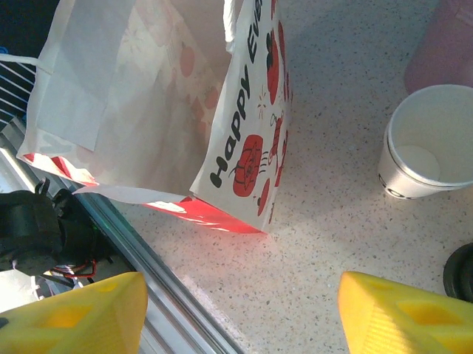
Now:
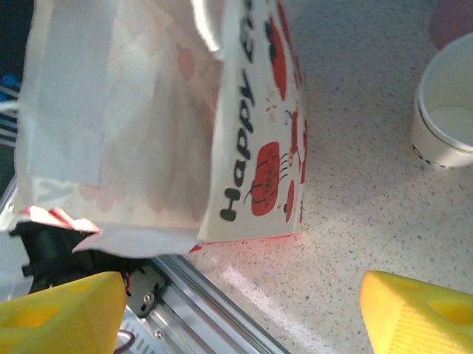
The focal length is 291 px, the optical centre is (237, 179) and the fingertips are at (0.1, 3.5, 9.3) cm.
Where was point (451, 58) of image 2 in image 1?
[417, 103]
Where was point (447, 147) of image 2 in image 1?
[407, 177]
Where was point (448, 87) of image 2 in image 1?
[413, 127]
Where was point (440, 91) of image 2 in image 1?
[406, 130]
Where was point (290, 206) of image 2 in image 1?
[263, 201]
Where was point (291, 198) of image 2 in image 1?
[265, 195]
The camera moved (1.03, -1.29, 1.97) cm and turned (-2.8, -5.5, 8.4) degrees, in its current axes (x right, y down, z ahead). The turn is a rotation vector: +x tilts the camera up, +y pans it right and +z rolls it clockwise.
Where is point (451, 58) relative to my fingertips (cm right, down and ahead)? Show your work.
In image 1: (417, 103)
Lens distortion: small
With the camera's turn undone = (417, 103) rotated by (2.8, 5.5, -8.4) degrees = (446, 52)
Shift in y = 52 − 58 = -6 px, too small to triangulate
Depth by eye ≈ 21.1 cm
Right of the camera ≈ 15.8 cm
Down from the camera ≈ -9.0 cm
Offset = (right, down, depth) − fingertips = (15.8, -9.0, 21.1) − (0.1, 3.5, 9.3) = (15.7, -12.5, 11.8) cm
Between the fingers? no
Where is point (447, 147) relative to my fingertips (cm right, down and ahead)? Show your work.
In image 1: (407, 177)
Lens distortion: small
With the camera's turn undone = (407, 177) rotated by (2.8, 5.5, -8.4) degrees = (444, 134)
Shift in y = 134 − 147 = -13 px
Pixels from centre = 134 − 179 = -45 px
Depth = (focal length × move down − pixels from centre × move ahead) ÷ shift = (291 × (-1.29) − (-45) × 1.97) ÷ (-13) = (-375.39 − (-88.65)) ÷ (-13) = -286.74 ÷ (-13) = 22.1 cm
Right of the camera ≈ 16.2 cm
Down from the camera ≈ -2.5 cm
Offset = (right, down, depth) − fingertips = (16.2, -2.5, 22.1) − (0.1, 3.5, 9.3) = (16.1, -6.0, 12.8) cm
Between the fingers? no
